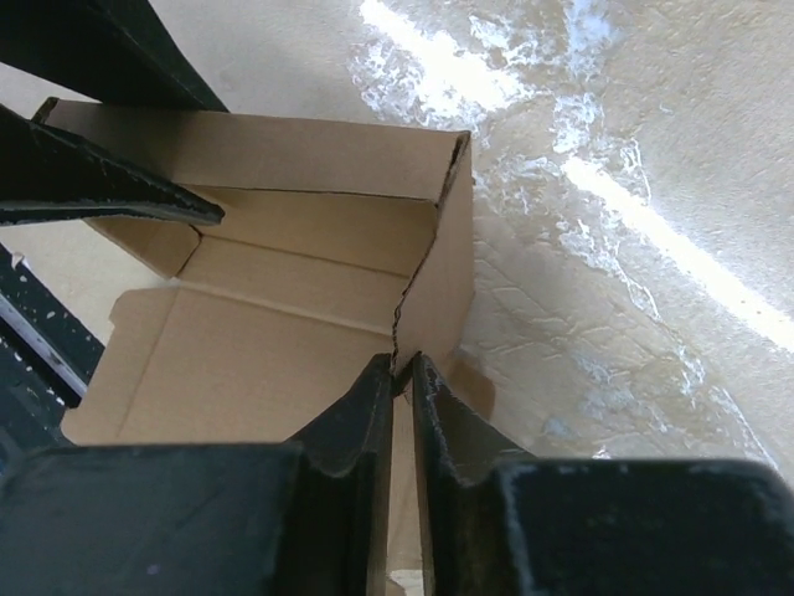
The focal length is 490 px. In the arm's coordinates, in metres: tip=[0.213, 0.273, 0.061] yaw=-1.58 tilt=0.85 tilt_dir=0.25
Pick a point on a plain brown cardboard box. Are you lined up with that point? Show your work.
Plain brown cardboard box: at (338, 261)
Spot straight below the gripper: (437, 342)
Offset right in the image ≈ -0.040 m
Offset up in the image ≈ 0.033 m
Image right, in the arm's axes = (cos(yaw), sin(yaw)) = (cos(-1.58), sin(-1.58)) = (-0.009, -1.000)
Image up, in the arm's axes = (-sin(yaw), cos(yaw)) = (1.000, -0.009)
Move = offset right × image right + offset up × image up = -0.040 × (-0.009, -1.000) + 0.033 × (1.000, -0.009) = (0.033, 0.040) m
New position = tip + move = (0.213, 0.273) + (0.033, 0.040) = (0.246, 0.313) m
Distance to move = √(0.033² + 0.040²) = 0.052 m
Lined up (within 0.02 m)? 0.052 ≥ 0.02, so no
